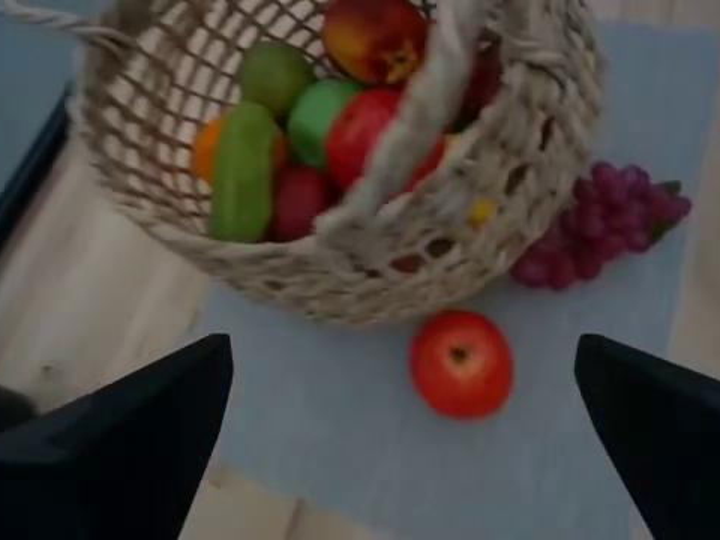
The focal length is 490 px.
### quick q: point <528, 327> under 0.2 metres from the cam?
no

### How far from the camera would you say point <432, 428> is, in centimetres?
Roughly 37.3 centimetres.

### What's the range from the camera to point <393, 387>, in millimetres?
About 387 millimetres from the camera.

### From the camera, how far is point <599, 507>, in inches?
13.3 inches from the camera.

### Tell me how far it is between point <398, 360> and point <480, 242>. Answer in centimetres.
That's roughly 17.2 centimetres.

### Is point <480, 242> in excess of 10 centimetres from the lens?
yes

